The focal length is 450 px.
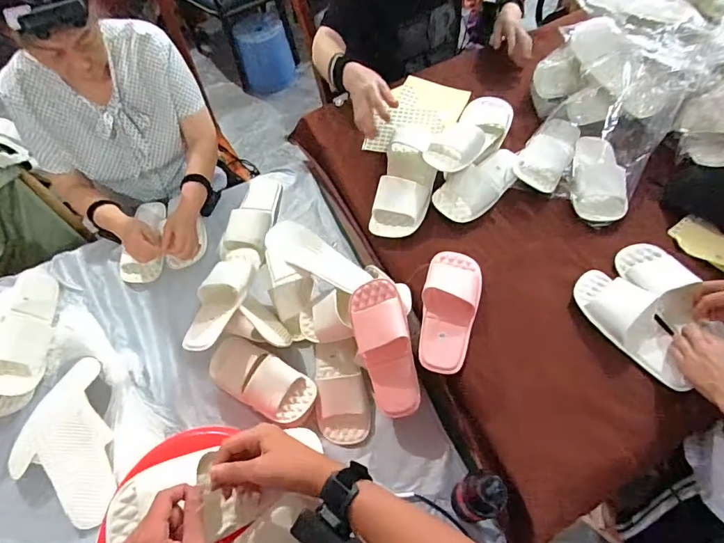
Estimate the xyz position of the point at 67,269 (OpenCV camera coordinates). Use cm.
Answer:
(-69.1, -0.4, 105.6)

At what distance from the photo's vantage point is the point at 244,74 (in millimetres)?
2272

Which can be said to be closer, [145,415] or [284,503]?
[284,503]

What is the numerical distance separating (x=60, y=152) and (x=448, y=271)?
952 mm

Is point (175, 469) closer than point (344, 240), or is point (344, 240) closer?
point (175, 469)

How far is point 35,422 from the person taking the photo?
842 mm

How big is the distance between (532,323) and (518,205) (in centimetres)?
26.2

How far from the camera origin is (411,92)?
1.12 metres

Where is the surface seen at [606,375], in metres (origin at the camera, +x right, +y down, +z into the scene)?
(0.404, 0.172, 0.745)

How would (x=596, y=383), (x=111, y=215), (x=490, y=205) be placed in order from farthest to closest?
(x=111, y=215)
(x=490, y=205)
(x=596, y=383)

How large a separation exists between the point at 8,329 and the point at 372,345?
0.71 meters

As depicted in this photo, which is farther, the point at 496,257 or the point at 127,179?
the point at 127,179

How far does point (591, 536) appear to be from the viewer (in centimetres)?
125.7

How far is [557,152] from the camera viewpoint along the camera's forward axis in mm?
907

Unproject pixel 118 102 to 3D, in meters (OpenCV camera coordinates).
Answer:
(-0.553, -0.383, 1.024)

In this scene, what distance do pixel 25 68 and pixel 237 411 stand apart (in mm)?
840

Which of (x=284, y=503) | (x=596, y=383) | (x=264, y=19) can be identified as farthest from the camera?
(x=264, y=19)

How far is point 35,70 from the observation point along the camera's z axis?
0.95 meters

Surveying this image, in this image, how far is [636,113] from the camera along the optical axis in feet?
2.92

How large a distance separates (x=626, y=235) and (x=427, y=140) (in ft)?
1.46

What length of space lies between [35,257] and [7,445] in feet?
2.28

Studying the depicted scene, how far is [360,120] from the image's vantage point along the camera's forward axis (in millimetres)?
892

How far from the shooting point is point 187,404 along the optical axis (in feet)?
2.92
